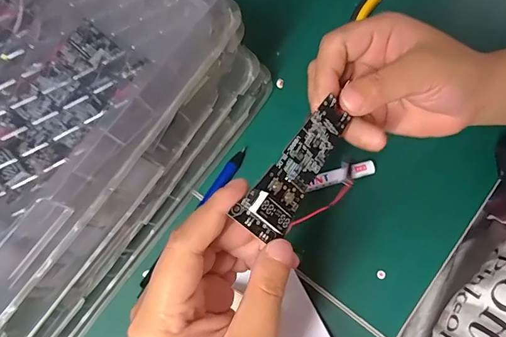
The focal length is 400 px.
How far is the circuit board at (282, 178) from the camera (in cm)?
19.7
